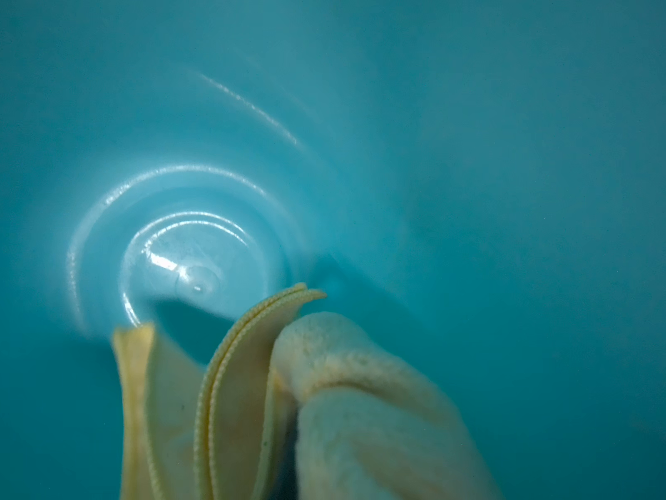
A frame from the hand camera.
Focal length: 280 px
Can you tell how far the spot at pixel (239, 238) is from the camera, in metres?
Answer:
0.128
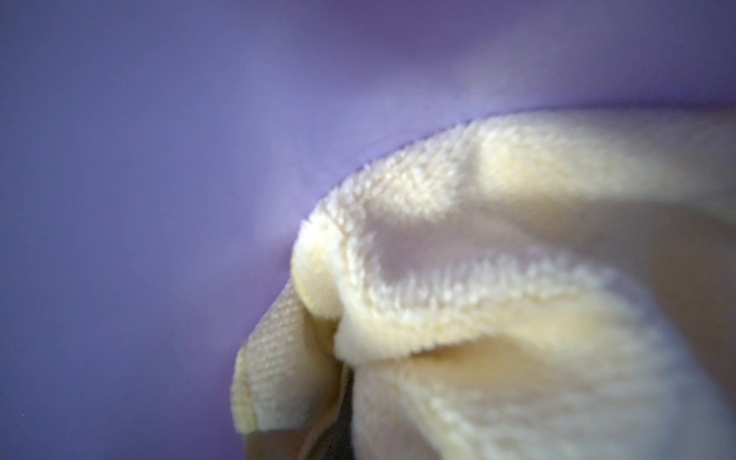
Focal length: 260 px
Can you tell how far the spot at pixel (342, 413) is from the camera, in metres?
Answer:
0.077
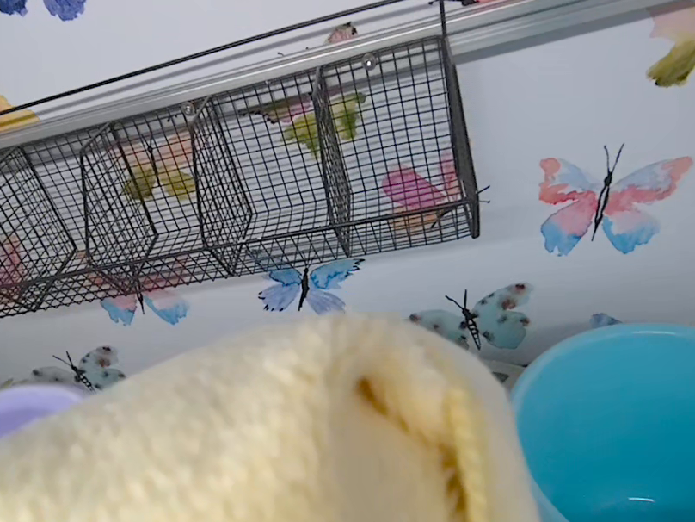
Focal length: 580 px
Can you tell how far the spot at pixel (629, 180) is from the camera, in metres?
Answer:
0.617
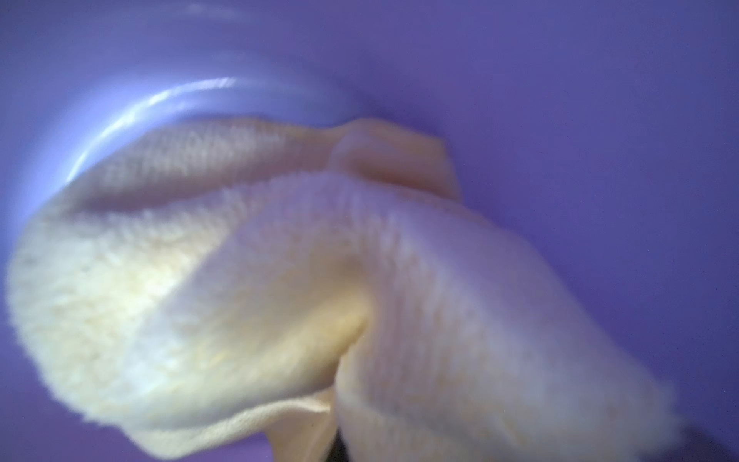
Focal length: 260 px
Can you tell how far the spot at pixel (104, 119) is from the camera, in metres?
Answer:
0.088
